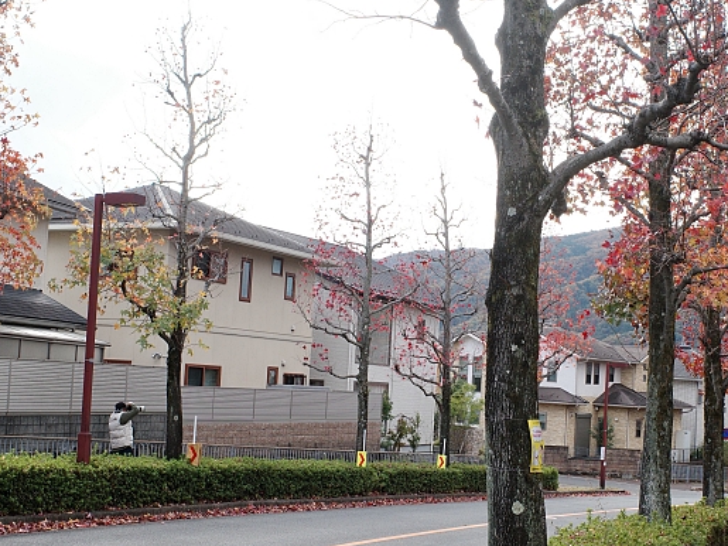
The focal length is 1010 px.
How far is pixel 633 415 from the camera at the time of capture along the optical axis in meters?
60.8

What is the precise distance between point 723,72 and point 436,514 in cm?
1318

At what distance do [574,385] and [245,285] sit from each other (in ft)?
109

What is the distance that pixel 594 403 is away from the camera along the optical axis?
5939cm

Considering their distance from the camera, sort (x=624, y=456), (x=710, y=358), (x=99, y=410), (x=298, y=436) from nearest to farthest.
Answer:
(x=710, y=358) → (x=99, y=410) → (x=298, y=436) → (x=624, y=456)

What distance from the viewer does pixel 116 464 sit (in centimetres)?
1813

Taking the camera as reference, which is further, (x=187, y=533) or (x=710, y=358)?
(x=710, y=358)

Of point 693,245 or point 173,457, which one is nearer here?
point 693,245

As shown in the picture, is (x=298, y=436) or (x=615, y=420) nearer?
(x=298, y=436)

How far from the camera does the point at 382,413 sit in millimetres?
41832

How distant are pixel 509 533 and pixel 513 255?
1854 mm

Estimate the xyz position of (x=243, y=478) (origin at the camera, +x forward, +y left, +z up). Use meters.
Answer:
(21.07, 2.46, -4.26)

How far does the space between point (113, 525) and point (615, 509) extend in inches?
571

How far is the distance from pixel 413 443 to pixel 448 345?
32.0ft

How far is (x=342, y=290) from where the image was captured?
1264 inches

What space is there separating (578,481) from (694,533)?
35.4 m

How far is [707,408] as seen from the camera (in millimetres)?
19972

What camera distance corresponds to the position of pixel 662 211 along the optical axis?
14.3 m

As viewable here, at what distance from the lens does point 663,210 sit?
14330mm

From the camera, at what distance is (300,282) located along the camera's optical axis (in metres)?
39.7

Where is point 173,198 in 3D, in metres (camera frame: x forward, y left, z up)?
(27.26, 4.97, 1.93)

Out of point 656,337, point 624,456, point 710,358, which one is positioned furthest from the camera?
point 624,456

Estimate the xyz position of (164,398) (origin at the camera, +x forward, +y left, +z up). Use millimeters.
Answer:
(31885, 6130, -3894)
